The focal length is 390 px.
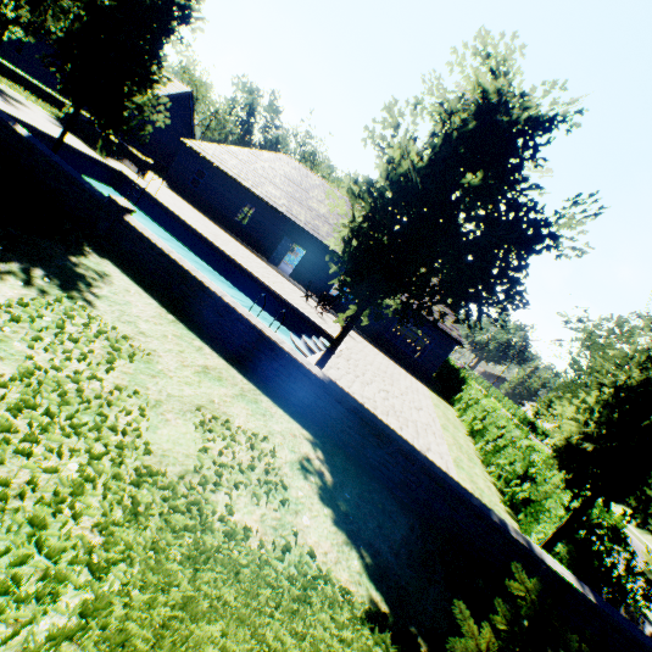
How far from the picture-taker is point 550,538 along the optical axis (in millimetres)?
7764

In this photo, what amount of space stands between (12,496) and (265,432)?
11.4 feet

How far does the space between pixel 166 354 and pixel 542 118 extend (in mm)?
7750

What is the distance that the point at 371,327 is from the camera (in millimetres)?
27156

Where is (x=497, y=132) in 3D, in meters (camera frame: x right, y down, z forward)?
(3.13, -3.56, 7.22)

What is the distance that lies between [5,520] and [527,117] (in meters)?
9.20

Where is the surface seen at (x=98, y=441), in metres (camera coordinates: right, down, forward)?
(-2.13, 1.07, 3.55)

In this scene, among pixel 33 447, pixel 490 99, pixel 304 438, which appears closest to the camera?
pixel 33 447

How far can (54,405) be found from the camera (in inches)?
140

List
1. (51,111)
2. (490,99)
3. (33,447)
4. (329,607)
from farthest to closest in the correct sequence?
(51,111) → (490,99) → (329,607) → (33,447)

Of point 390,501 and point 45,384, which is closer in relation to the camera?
point 45,384

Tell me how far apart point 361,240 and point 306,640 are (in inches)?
262

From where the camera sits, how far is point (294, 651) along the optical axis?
3060 millimetres

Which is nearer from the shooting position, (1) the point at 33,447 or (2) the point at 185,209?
(1) the point at 33,447

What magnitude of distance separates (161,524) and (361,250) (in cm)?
638

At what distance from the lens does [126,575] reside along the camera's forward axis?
268cm

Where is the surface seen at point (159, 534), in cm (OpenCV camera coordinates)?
(-136, 169, 316)

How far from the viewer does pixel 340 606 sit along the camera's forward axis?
379cm

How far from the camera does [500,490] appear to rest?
509 inches

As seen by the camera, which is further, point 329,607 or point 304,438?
point 304,438

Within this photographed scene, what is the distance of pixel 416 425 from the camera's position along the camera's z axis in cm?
1300

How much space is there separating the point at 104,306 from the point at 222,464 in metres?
3.26

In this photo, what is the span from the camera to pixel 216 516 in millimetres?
3780
